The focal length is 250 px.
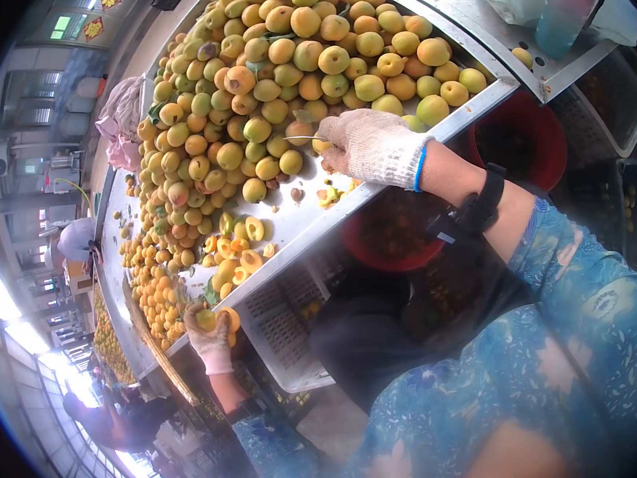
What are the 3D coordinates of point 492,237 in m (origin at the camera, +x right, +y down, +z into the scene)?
(0.176, -0.001, 0.205)

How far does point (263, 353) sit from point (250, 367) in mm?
98

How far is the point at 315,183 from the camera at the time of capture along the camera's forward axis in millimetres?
413

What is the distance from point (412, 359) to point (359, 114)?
14.05 inches

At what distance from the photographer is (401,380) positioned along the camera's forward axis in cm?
26.0

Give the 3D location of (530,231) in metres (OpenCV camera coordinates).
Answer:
(0.199, -0.007, 0.169)

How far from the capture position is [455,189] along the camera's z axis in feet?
0.654

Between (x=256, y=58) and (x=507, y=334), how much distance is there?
1.621ft

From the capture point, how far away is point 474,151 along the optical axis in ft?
1.374

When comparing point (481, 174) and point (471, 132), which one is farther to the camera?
point (471, 132)

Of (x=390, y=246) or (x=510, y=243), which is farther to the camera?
(x=390, y=246)

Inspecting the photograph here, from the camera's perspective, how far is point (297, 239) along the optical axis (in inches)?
15.31

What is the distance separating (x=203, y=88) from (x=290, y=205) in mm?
293

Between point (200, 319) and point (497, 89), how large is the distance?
0.616 meters

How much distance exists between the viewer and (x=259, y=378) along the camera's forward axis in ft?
2.487

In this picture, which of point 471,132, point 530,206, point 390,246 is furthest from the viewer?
point 390,246

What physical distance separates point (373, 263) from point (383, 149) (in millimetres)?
401

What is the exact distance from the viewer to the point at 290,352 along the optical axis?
796 millimetres

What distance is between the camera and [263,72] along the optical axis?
0.320 m

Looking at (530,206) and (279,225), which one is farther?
(279,225)

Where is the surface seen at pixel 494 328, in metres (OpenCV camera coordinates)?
(0.198, 0.104, 0.215)

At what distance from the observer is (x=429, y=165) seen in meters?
0.203

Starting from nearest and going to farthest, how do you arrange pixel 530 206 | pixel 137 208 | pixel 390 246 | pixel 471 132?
pixel 530 206 → pixel 471 132 → pixel 390 246 → pixel 137 208
